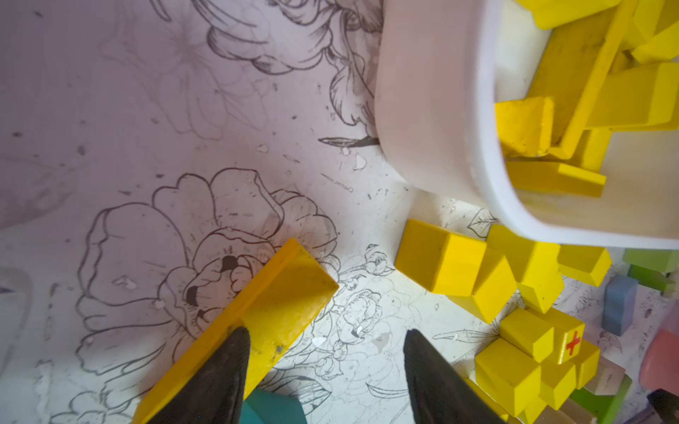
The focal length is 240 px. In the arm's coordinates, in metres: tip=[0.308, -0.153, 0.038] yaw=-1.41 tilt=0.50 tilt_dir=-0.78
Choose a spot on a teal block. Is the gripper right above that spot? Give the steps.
Teal block: at (274, 408)
Spot straight below the gripper: (314, 320)
Offset right in the picture ≈ -0.019 m
Offset up in the picture ≈ -0.046 m
Picture right, in the arm's axes = (cos(yaw), sin(yaw)) = (cos(-1.41), sin(-1.41)) = (0.160, -0.987)
Picture up, in the arm's axes = (-sin(yaw), cos(yaw)) = (0.987, 0.160)
Move = offset right × picture right + offset up × picture up = -0.019 × (0.160, -0.987) + (-0.046) × (0.987, 0.160) = (-0.048, 0.011) m
Target = tip + move = (0.308, -0.153) + (-0.048, 0.011) = (0.260, -0.142) m
Distance to move = √((-0.048)² + 0.011²) = 0.049 m
Lined up (within 0.02 m)? 0.049 ≥ 0.02, so no
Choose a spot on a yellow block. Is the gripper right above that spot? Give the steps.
Yellow block: at (439, 258)
Spot straight below the gripper: (314, 320)
Offset right in the picture ≈ 0.060 m
Offset up in the picture ≈ 0.024 m
Picture right, in the arm's axes = (cos(yaw), sin(yaw)) = (cos(-1.41), sin(-1.41)) = (0.160, -0.987)
Picture up, in the arm's axes = (-sin(yaw), cos(yaw)) = (0.987, 0.160)
Move = offset right × picture right + offset up × picture up = 0.060 × (0.160, -0.987) + 0.024 × (0.987, 0.160) = (0.033, -0.055) m
Target = tip + move = (0.308, -0.153) + (0.033, -0.055) = (0.341, -0.208) m
Distance to move = √(0.033² + (-0.055)²) = 0.064 m
Lined up (within 0.02 m)? 0.064 ≥ 0.02, so no
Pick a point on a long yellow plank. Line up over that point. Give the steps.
Long yellow plank: at (583, 45)
Spot straight below the gripper: (314, 320)
Offset right in the picture ≈ 0.157 m
Offset up in the picture ≈ 0.126 m
Picture right, in the arm's axes = (cos(yaw), sin(yaw)) = (cos(-1.41), sin(-1.41)) = (0.160, -0.987)
Picture up, in the arm's axes = (-sin(yaw), cos(yaw)) = (0.987, 0.160)
Move = offset right × picture right + offset up × picture up = 0.157 × (0.160, -0.987) + 0.126 × (0.987, 0.160) = (0.149, -0.135) m
Target = tip + move = (0.308, -0.153) + (0.149, -0.135) = (0.457, -0.288) m
Distance to move = √(0.149² + (-0.135)²) = 0.201 m
Lined up before the move (within 0.02 m)? 0.201 ≥ 0.02, so no
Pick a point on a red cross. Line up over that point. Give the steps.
Red cross: at (574, 343)
Spot straight below the gripper: (314, 320)
Offset right in the picture ≈ 0.214 m
Offset up in the picture ≈ -0.068 m
Picture right, in the arm's axes = (cos(yaw), sin(yaw)) = (cos(-1.41), sin(-1.41)) = (0.160, -0.987)
Picture up, in the arm's axes = (-sin(yaw), cos(yaw)) = (0.987, 0.160)
Move = offset right × picture right + offset up × picture up = 0.214 × (0.160, -0.987) + (-0.068) × (0.987, 0.160) = (-0.033, -0.222) m
Target = tip + move = (0.308, -0.153) + (-0.033, -0.222) = (0.275, -0.375) m
Distance to move = √((-0.033)² + (-0.222)²) = 0.224 m
Lined up before the move (within 0.02 m)? 0.224 ≥ 0.02, so no
